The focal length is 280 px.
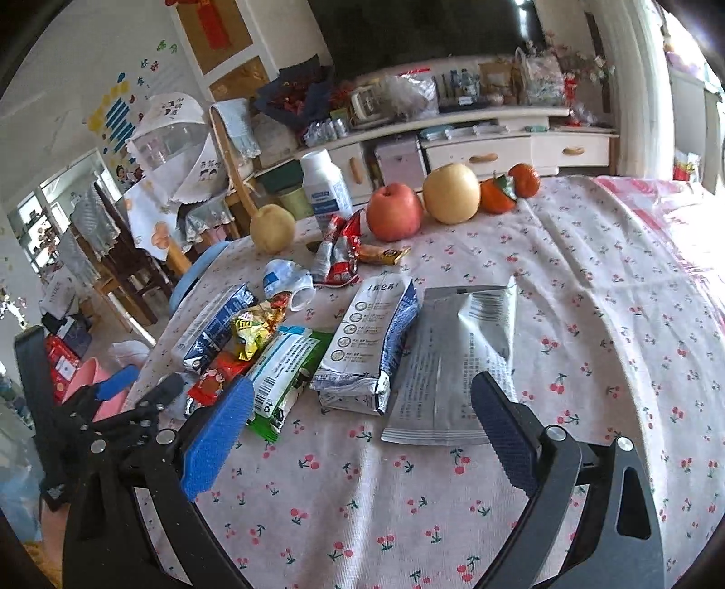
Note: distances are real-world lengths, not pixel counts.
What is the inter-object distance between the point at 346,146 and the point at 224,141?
2.014ft

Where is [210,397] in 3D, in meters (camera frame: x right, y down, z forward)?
(-0.149, 0.094, 0.229)

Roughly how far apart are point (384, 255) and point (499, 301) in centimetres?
16.0

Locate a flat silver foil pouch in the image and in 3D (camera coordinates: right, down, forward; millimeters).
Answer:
(453,363), at (61, 43, 182)

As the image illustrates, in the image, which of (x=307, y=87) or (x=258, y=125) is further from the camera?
(x=258, y=125)

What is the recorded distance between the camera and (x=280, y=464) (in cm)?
18.9

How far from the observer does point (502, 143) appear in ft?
3.51

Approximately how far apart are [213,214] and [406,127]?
1.09 metres

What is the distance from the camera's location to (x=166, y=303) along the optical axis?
61.36 inches

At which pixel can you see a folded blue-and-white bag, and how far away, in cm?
[372, 345], 21.4 cm

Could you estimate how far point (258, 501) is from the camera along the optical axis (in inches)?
6.57

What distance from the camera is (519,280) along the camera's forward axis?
0.25 metres

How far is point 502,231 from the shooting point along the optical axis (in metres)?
0.31

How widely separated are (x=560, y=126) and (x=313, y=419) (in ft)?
5.26

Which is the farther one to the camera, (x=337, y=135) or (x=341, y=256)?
(x=337, y=135)

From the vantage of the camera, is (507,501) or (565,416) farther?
(565,416)

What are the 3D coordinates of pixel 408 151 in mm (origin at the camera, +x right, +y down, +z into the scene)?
(206, -700, 1164)

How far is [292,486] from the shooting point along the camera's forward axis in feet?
0.57

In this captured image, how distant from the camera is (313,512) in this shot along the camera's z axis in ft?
0.50
